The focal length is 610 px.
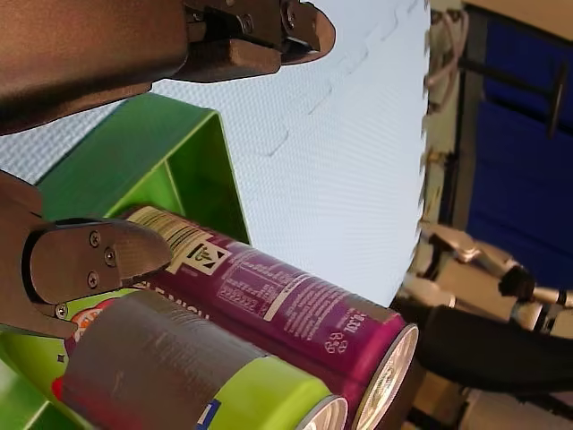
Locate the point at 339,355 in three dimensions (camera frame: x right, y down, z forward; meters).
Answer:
(0.035, 0.042, 0.222)

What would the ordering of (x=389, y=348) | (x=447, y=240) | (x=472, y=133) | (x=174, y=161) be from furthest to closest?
(x=472, y=133) > (x=447, y=240) > (x=174, y=161) > (x=389, y=348)

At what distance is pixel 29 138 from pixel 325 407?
156 mm

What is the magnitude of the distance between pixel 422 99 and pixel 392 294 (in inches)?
11.80

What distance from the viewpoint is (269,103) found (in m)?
0.363

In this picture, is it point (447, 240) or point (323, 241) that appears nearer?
point (323, 241)

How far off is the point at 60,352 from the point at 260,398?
7.2 cm

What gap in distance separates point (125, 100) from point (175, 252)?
0.238 ft

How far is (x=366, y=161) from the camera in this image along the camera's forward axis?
1.725 ft

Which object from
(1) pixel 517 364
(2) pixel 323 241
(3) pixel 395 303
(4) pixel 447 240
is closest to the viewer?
(2) pixel 323 241

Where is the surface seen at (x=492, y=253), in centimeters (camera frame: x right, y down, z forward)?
(101.1, 3.6, 228.6)

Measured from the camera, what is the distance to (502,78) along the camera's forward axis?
2031 mm

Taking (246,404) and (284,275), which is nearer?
(246,404)

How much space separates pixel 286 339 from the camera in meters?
0.234

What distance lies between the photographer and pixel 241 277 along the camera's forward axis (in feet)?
0.829

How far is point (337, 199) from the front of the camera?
50.2cm

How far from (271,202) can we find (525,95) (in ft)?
8.270

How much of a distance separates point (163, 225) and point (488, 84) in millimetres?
2689

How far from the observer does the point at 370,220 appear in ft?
1.950

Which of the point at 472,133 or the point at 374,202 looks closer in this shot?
the point at 374,202

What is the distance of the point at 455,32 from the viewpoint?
216.8 cm

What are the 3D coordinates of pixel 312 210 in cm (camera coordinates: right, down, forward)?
(5.1, -2.7, 47.2)

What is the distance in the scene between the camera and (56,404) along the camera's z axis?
20.1cm
